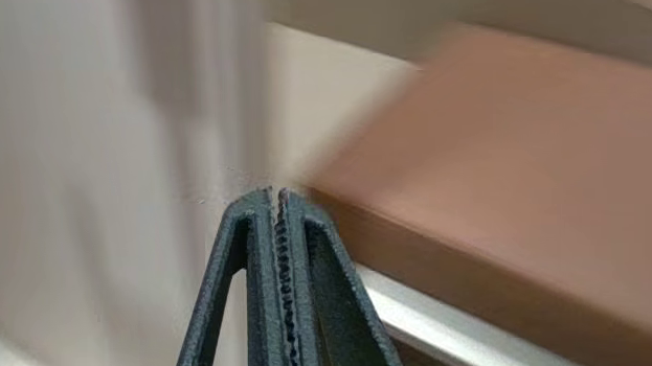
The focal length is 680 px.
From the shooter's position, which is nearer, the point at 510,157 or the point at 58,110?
the point at 58,110

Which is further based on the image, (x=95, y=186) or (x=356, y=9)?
(x=356, y=9)

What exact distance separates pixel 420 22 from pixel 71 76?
2.037 feet

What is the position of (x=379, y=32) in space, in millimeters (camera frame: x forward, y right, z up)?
(1144, 77, 238)

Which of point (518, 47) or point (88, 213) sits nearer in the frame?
point (88, 213)

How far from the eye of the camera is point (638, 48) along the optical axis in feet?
3.127

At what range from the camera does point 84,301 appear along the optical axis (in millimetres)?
889

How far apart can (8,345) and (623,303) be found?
3.346 feet

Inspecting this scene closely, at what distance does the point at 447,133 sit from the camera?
32.20 inches

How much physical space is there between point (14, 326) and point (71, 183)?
0.532 m

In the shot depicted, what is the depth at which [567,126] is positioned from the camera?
828 mm

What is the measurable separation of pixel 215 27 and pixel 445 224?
1.081 feet

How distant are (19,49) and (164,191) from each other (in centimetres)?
20.2

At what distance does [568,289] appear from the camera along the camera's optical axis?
25.80 inches

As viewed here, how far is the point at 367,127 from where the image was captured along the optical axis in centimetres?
82.8

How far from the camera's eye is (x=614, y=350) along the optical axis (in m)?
0.660

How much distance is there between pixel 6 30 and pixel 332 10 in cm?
63.2

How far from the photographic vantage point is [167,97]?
570 millimetres

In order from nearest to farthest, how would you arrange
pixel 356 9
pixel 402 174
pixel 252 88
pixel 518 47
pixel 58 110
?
pixel 252 88, pixel 58 110, pixel 402 174, pixel 518 47, pixel 356 9

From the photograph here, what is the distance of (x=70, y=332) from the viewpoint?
0.980 metres

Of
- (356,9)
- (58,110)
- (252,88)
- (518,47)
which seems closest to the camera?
(252,88)

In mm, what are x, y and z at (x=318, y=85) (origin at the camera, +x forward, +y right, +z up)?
(1067, -18, 147)

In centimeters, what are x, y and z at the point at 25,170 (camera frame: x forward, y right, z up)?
(77.2, -36.3, 1.6)
